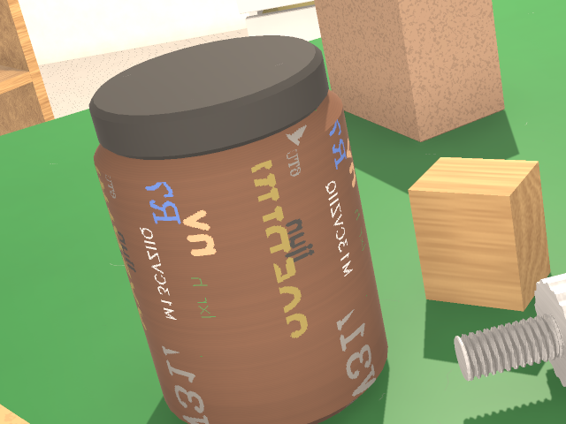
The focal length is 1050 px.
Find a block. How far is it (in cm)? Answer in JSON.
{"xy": [481, 231], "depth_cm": 39.6}
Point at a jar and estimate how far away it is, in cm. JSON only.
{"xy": [241, 230], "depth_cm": 32.4}
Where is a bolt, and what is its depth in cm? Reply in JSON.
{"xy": [521, 337], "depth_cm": 34.5}
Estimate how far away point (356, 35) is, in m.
0.60
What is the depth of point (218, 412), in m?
0.36
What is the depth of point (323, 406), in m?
0.35
